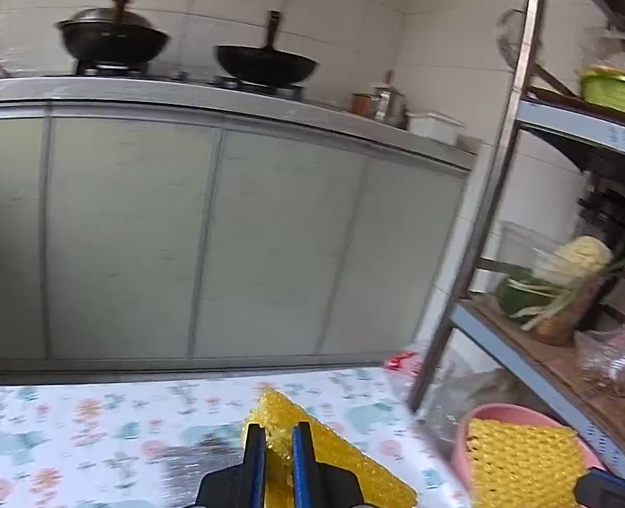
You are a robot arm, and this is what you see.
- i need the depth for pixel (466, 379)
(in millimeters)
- About 760mm from the camera.
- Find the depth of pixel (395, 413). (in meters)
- 0.416m or so.
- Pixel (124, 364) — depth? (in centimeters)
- It's 103.2cm away.
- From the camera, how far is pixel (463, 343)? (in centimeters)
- The depth is 121.2cm.
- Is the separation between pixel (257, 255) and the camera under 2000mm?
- yes
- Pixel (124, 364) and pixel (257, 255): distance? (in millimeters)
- It's about 467mm.
